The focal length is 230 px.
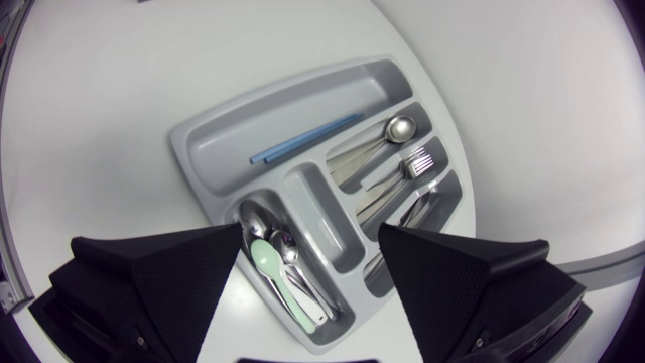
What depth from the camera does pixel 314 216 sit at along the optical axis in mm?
256

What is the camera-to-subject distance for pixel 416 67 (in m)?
0.491

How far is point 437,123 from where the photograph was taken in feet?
1.515

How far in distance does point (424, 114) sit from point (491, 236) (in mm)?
559

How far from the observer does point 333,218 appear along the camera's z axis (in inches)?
10.00

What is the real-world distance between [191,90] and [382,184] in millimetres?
287

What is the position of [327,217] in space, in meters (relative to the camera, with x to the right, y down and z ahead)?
(0.016, 0.054, 0.259)

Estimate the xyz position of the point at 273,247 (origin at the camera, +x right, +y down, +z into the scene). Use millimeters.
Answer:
(-40, 78, 218)

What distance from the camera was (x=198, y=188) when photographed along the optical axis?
0.189m

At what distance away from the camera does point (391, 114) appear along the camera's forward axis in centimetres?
30.2

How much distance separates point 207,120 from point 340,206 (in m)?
0.161

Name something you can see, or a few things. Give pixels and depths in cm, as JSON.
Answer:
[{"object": "blue stick", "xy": [301, 138], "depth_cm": 28.1}, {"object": "mint green spoon", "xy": [272, 264], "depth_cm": 20.7}, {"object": "organizer", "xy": [202, 151], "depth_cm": 22.6}]

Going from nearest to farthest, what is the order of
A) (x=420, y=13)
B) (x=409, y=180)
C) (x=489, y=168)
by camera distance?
1. (x=409, y=180)
2. (x=420, y=13)
3. (x=489, y=168)

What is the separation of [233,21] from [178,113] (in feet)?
0.585

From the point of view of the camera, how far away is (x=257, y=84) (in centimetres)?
27.8

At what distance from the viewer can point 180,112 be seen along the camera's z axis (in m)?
0.224

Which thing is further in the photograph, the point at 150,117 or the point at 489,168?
the point at 489,168
